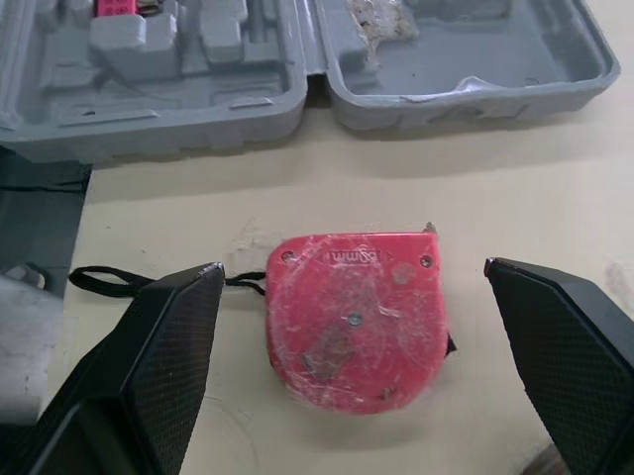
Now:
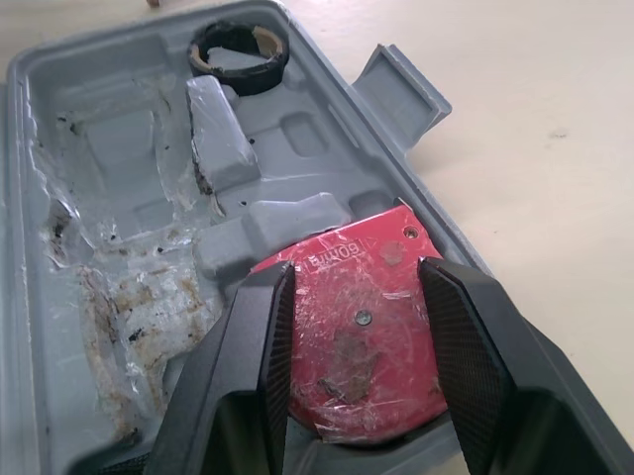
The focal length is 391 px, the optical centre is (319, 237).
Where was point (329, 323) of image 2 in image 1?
moved
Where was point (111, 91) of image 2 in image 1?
out of view
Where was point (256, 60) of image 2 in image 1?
out of view
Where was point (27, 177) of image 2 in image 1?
out of view
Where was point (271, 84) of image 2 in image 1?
out of view
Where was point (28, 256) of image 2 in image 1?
out of view
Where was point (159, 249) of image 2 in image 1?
out of view
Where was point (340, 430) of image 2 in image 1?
moved
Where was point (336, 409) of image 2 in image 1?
moved
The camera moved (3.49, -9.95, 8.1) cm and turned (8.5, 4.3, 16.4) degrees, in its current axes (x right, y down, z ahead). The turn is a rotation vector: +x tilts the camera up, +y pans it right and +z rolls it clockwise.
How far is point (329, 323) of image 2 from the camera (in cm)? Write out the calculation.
Match in image 1: it moved, so can't triangulate
Depth by eye ≈ 10.0 cm
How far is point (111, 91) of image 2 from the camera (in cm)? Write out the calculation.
Match in image 1: out of view, so can't triangulate
Depth by eye ≈ 16.4 cm
